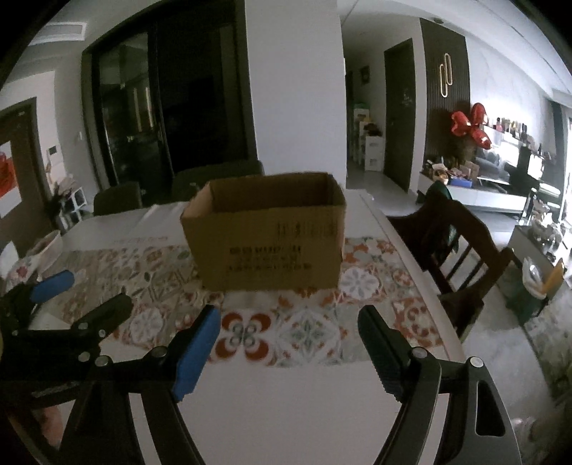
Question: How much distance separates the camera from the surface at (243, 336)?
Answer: 0.29 meters.

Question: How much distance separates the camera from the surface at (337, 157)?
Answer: 1.38 meters.

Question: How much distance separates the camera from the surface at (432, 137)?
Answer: 1.84 meters.

